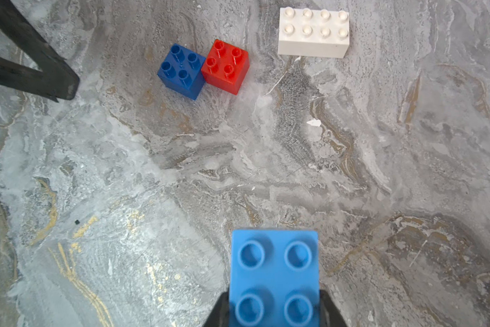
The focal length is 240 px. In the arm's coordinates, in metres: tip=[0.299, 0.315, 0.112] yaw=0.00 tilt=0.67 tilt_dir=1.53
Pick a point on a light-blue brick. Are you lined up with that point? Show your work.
Light-blue brick: pixel (274, 303)
Spot straight below the gripper: (277, 306)
Offset right in the image ≈ -0.002 m
Offset up in the image ≈ 0.005 m
Image right, in the arm's axes = (cos(yaw), sin(yaw)) = (cos(0.00), sin(0.00)) = (1.000, 0.000)
Image up, in the arm's axes = (-sin(yaw), cos(yaw)) = (0.000, 1.000)
Move = offset right × image right + offset up × image up = -0.002 × (1.000, 0.000) + 0.005 × (0.000, 1.000) = (-0.002, 0.005) m
New position = tip + move = (0.299, 0.315) + (-0.002, 0.005) = (0.297, 0.320) m
Length of the move = √((-0.002)² + 0.005²) = 0.005 m
Lined up (within 0.02 m)? 0.005 < 0.02, so yes
